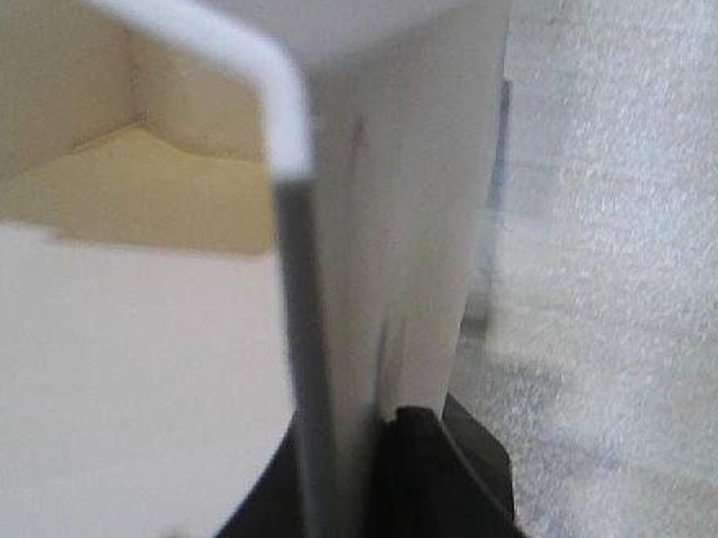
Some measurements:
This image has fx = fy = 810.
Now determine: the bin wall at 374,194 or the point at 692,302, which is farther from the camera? the point at 692,302
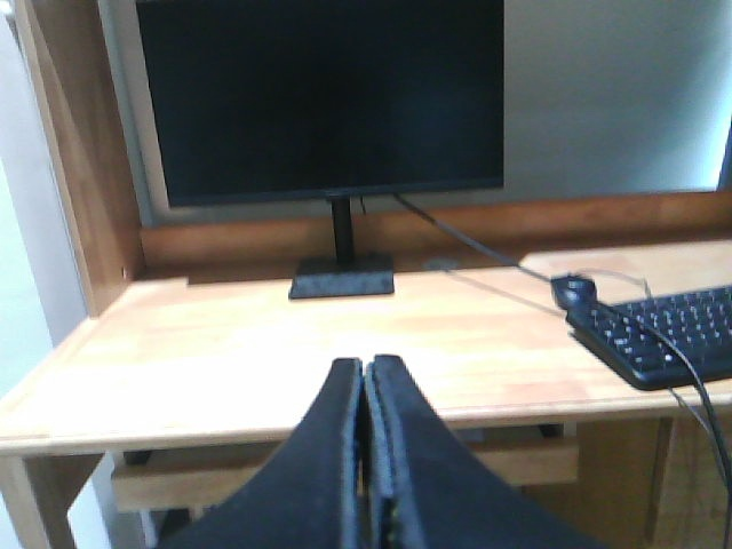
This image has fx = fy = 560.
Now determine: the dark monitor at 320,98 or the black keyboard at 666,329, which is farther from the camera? the dark monitor
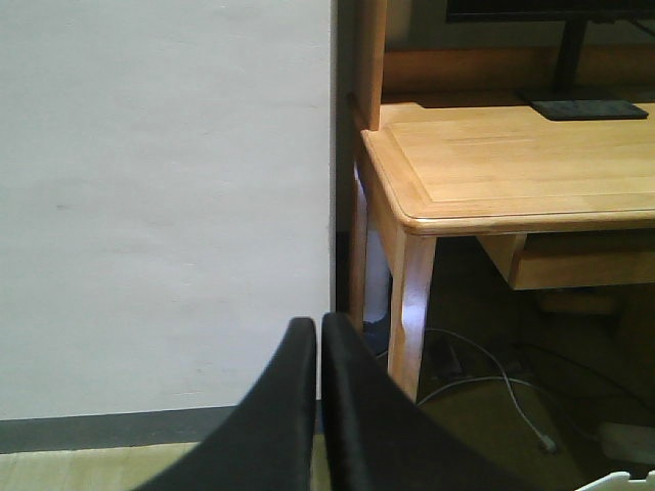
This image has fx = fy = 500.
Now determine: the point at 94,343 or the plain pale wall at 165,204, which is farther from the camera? the point at 94,343
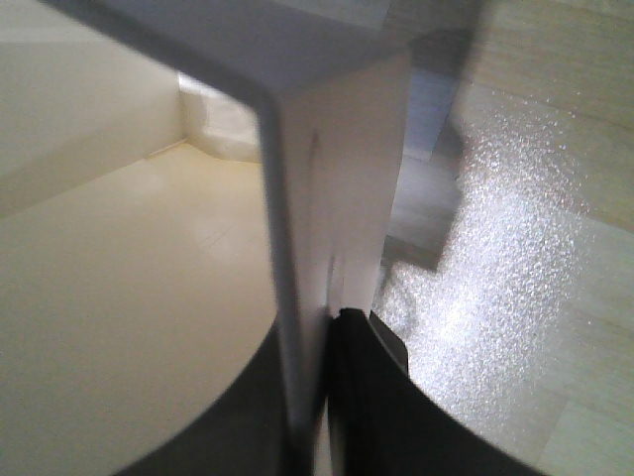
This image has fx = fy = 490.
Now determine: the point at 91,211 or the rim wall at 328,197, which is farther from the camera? the point at 91,211
